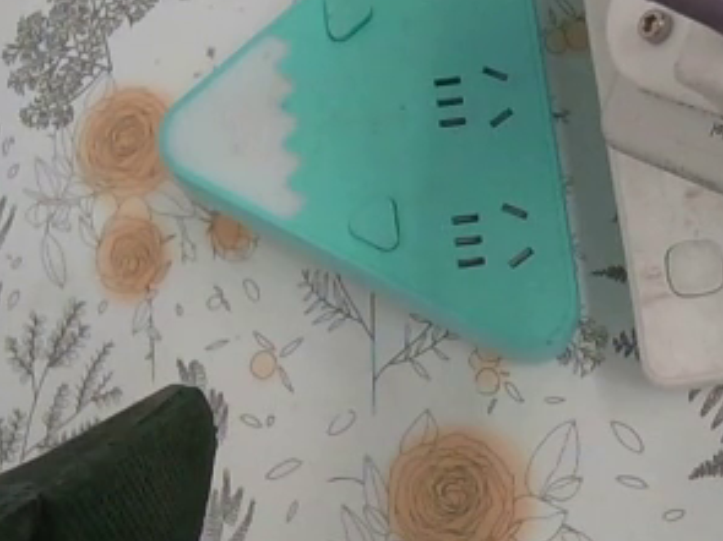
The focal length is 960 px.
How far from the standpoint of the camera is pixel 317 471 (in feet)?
1.029

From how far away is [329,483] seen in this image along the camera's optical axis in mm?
311

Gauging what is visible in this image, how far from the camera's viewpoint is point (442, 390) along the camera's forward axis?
30.4 centimetres

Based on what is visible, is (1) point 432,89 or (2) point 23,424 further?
(2) point 23,424

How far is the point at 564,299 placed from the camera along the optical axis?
0.870ft

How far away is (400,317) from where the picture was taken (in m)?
0.312

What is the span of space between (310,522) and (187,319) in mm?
82

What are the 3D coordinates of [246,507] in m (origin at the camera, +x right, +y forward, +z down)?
(-0.037, 0.320, 0.078)

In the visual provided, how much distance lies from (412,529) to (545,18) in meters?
0.169

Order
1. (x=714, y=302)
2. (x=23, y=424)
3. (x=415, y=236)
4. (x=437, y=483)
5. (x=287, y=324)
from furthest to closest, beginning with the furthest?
(x=23, y=424) → (x=287, y=324) → (x=437, y=483) → (x=415, y=236) → (x=714, y=302)

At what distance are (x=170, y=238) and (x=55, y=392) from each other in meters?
0.068

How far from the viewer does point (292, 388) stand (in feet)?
1.053

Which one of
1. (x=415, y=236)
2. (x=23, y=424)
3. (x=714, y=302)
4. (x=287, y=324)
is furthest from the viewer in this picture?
(x=23, y=424)

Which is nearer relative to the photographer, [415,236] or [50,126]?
[415,236]

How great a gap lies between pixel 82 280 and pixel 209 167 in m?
0.091

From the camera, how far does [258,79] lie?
0.958 ft

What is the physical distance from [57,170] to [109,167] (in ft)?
0.070

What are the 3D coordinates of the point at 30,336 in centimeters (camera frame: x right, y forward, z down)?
(-11.7, 35.8, 2.4)

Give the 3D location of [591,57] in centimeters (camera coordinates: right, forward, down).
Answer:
(7.4, 30.2, -6.8)

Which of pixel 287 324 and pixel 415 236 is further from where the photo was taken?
pixel 287 324

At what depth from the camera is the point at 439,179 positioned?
0.913 feet

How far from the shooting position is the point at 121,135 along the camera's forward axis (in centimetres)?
35.9

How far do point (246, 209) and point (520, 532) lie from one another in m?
0.127
